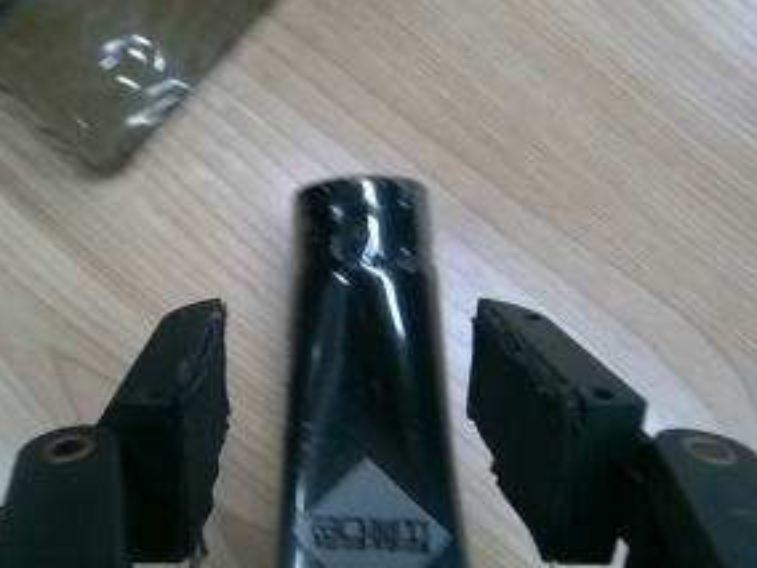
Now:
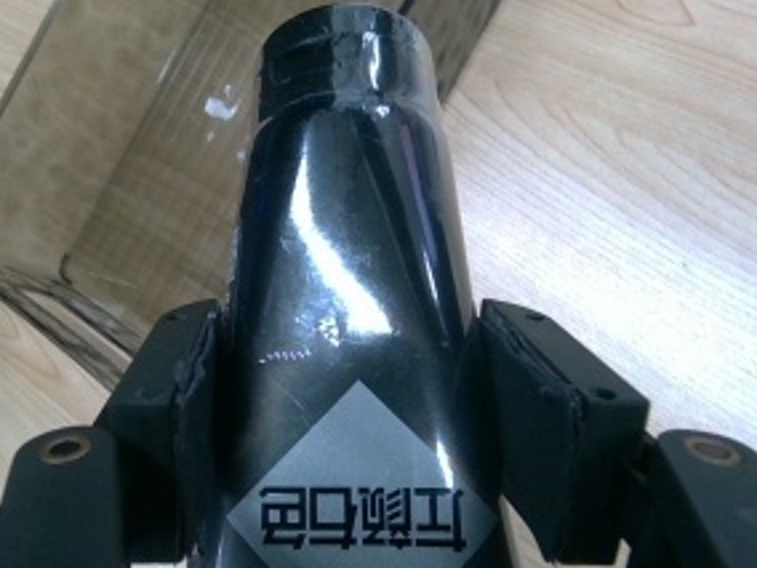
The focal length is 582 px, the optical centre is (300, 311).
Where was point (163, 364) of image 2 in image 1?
on the gripper
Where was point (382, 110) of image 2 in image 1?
moved
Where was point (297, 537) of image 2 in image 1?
moved
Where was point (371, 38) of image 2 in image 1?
moved
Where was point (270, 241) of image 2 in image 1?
moved
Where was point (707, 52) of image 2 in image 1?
out of view
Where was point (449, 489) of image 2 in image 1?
moved
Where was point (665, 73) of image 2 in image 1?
out of view
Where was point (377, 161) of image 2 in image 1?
moved
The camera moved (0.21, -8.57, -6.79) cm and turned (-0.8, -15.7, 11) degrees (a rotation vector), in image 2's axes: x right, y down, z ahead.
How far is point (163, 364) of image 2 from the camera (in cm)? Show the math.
Match in image 1: it moves with the camera, so can't triangulate
Depth ≈ 7.8 cm
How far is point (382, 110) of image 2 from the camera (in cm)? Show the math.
Match in image 1: it moved, so can't triangulate
Depth ≈ 9.7 cm
